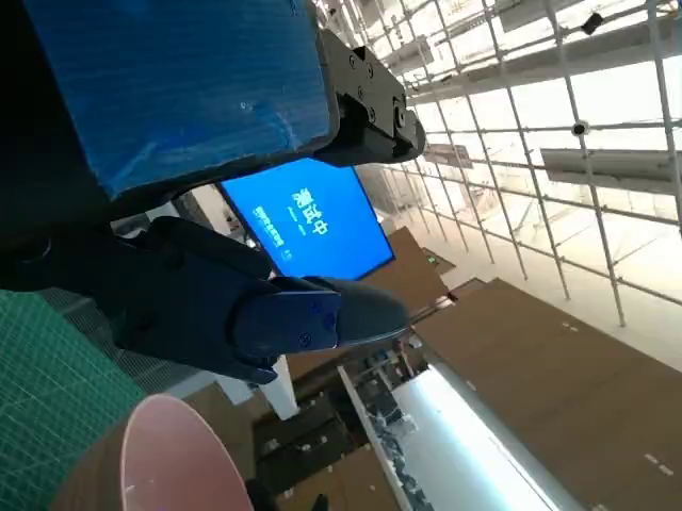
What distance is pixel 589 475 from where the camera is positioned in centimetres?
181.3

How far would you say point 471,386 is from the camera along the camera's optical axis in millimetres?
2530

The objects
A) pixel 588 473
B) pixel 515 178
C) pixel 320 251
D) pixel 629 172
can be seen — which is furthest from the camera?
pixel 515 178

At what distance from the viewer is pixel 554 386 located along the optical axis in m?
2.284

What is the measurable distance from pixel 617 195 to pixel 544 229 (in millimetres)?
901

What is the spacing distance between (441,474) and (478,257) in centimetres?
261.9

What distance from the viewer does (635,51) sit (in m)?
2.099

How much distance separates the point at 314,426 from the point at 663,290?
2.544 metres

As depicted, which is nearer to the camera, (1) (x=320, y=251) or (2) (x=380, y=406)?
(1) (x=320, y=251)

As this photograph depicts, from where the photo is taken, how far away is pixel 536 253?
3912mm

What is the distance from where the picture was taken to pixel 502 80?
10.367 feet

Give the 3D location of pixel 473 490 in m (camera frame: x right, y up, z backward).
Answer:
(0.795, -1.378, -2.458)

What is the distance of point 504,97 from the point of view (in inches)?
131.95

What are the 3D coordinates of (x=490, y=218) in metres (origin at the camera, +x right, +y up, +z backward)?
(1.585, 0.414, -4.378)

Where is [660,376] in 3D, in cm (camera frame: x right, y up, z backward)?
(161.5, -59.6, -208.5)

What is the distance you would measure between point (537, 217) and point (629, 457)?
7.523ft

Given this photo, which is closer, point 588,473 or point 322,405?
point 588,473

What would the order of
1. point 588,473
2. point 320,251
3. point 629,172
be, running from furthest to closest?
point 629,172 → point 588,473 → point 320,251

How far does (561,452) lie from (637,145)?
1.802m

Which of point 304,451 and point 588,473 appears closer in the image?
point 588,473

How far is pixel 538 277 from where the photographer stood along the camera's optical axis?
12.578 ft

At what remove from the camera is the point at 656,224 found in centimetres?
261.3

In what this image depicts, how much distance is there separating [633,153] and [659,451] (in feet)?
5.454
